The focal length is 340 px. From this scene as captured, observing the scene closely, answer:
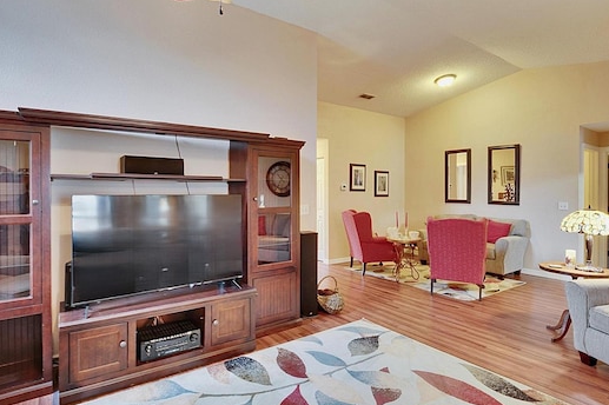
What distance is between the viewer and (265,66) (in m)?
3.68

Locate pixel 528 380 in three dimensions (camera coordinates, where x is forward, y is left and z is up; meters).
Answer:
(2.54, -1.63, -1.30)

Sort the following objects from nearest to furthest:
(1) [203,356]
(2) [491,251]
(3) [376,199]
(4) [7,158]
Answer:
(4) [7,158]
(1) [203,356]
(2) [491,251]
(3) [376,199]

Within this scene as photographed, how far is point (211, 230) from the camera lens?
9.71ft

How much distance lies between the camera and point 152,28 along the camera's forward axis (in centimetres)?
298

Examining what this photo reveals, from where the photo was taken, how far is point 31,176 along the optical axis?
7.40 feet

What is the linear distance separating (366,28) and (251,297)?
3332 millimetres

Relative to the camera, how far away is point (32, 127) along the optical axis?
7.30 ft

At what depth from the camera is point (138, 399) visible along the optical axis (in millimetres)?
2271

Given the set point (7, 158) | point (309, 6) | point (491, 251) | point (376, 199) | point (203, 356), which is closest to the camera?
point (7, 158)

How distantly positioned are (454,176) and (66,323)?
22.0 ft

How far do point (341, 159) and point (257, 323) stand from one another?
13.1 feet

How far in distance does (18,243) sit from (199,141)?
161 centimetres

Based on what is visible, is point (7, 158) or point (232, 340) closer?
point (7, 158)

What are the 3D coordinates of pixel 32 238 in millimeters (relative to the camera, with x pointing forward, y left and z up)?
(2261, 1856, -243)

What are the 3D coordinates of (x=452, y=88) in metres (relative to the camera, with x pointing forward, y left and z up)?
(6.33, -2.78, 2.14)

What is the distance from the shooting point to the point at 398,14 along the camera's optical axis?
12.5 ft

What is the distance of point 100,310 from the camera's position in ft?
8.07

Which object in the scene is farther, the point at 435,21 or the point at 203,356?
the point at 435,21

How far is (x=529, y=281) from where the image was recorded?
17.7 feet

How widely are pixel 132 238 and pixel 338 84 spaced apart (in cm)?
412

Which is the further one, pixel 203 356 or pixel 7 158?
pixel 203 356

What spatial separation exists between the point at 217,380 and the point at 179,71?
2694 mm
